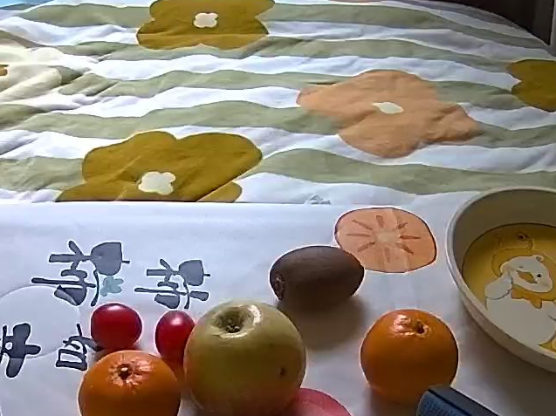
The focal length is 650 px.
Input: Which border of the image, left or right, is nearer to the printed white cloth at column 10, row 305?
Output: left
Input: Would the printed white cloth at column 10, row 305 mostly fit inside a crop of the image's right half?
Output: no
